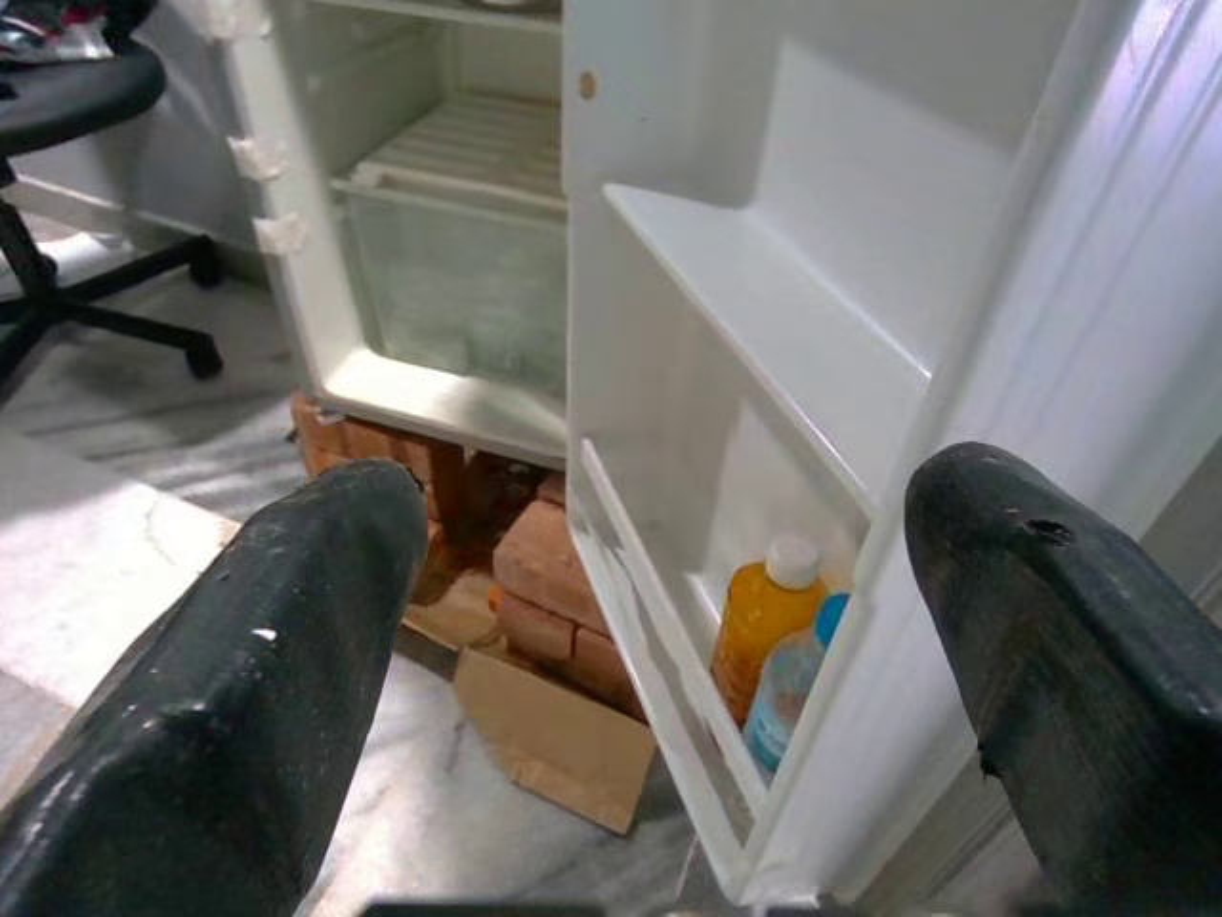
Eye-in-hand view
To fit around the white cap at pixel (791, 562), the fingers should spread 3.1 cm.
